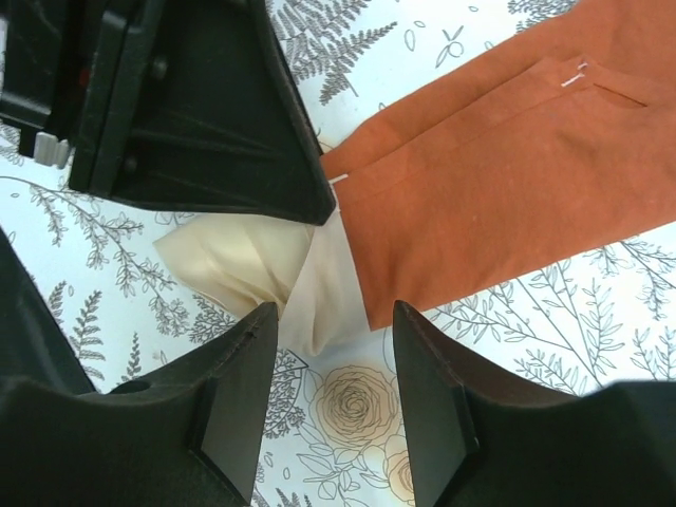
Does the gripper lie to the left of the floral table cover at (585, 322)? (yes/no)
yes
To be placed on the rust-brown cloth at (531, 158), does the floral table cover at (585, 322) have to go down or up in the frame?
up
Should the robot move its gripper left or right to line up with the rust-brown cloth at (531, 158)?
right
